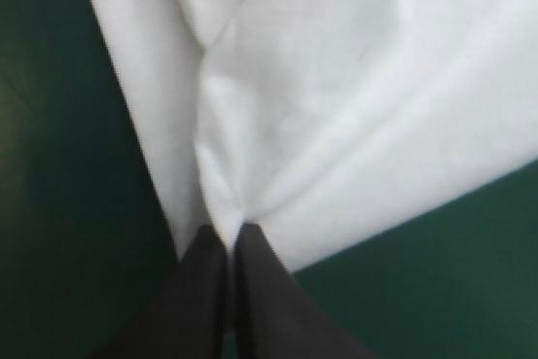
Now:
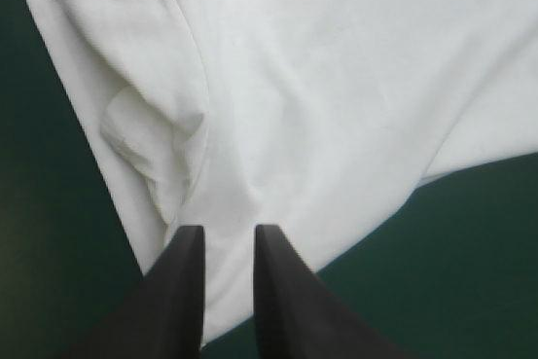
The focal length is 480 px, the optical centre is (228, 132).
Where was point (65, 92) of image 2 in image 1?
out of view
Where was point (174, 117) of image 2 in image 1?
out of view
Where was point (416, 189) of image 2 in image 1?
out of view
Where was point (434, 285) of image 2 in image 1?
out of view
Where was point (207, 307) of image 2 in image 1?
[266, 226]
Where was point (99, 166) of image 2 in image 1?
out of view
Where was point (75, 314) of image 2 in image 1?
[8, 214]
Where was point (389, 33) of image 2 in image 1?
out of view
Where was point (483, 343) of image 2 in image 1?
out of view
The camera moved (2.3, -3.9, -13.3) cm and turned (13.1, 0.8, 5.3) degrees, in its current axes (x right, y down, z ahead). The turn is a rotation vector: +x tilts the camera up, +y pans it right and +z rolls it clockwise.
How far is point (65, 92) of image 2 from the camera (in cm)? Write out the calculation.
Same point in image 1: out of view, so can't triangulate
Depth ≈ 25.0 cm
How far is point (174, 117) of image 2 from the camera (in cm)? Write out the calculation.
Same point in image 1: out of view, so can't triangulate
Depth ≈ 22.0 cm
